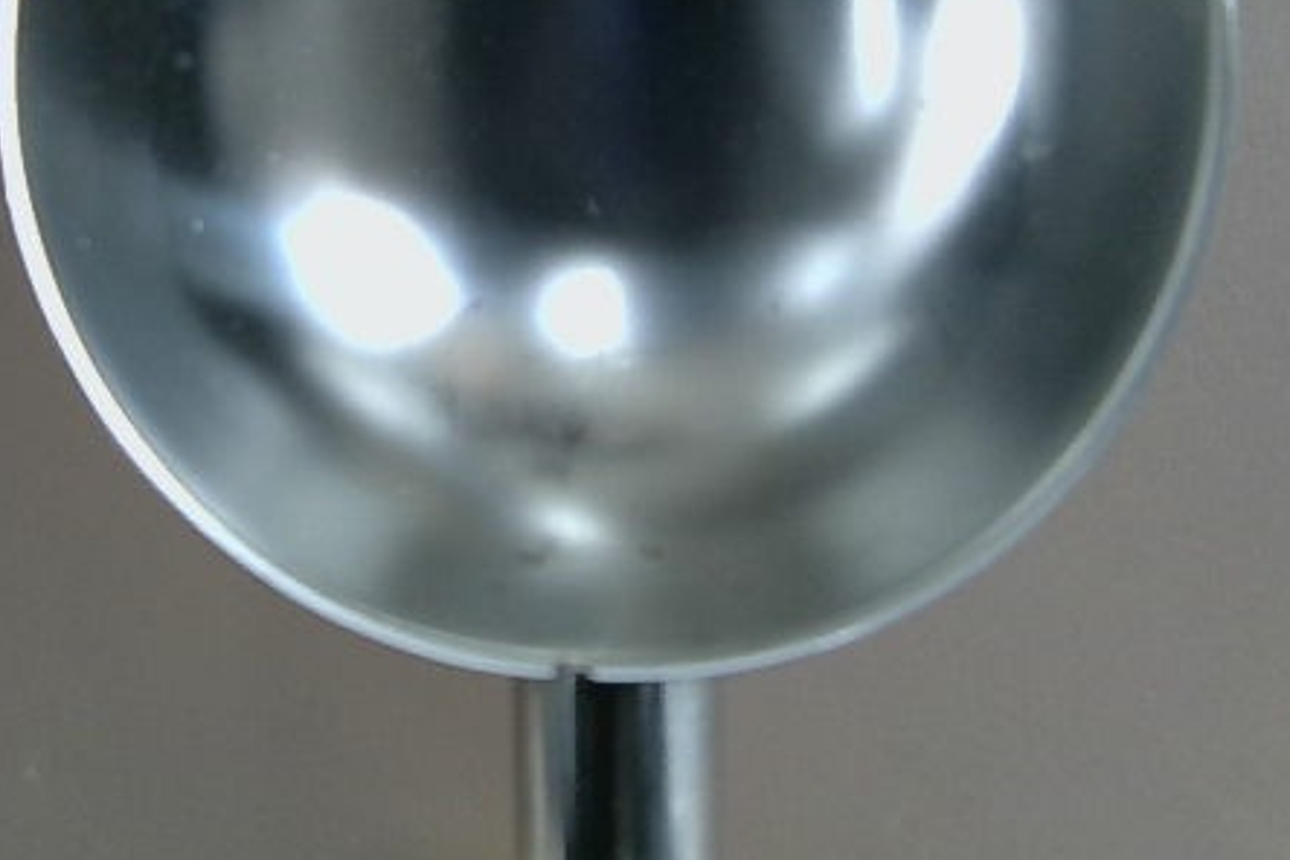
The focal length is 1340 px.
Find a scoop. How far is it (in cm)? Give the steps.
Location: (614, 7)
Opposite edges: (21, 238), (1198, 238)
Apparent size = 1198 - 21 = 1177 px
Real size ≈ 11.5 cm
Distance = focal length · real size / apparent size = 1340 · 11.5 / 1177 = 13.1 cm
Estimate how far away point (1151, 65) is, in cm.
13.8
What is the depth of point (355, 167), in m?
0.142
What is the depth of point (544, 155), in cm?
14.4
